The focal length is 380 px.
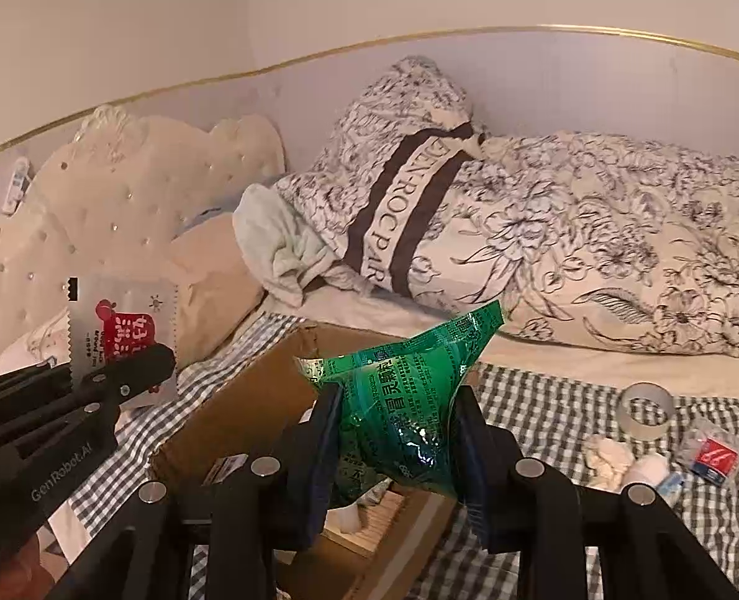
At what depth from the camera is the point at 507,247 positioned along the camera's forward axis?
1.829 ft

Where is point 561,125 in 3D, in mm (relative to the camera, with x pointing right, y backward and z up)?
(608, -1025, 565)

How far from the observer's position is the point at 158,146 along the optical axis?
120.7cm

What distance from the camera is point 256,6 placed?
1393 millimetres

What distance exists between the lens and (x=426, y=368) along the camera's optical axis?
109 millimetres

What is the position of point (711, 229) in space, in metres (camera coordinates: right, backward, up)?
(0.639, -0.497, 0.132)

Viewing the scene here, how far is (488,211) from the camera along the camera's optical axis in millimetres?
582

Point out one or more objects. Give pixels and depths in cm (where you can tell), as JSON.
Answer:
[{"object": "green foil packet", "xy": [404, 407], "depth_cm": 10.5}, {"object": "small white tube", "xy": [656, 472], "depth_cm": 28.9}, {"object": "red label", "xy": [711, 447]}, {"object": "crumpled tissue", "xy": [606, 453], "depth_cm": 34.1}]

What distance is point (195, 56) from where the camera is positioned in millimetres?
1307

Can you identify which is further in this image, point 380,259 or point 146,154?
point 146,154

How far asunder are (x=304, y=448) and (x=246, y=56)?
197.4 centimetres

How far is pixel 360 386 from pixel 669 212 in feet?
2.46

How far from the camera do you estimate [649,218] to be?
0.55 m

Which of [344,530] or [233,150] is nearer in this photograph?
[344,530]

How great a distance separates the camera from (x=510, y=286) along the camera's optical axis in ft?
1.81

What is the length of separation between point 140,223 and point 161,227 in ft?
0.30

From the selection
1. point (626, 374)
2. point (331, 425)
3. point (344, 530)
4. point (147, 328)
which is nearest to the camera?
point (331, 425)

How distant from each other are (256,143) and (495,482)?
177.4 centimetres
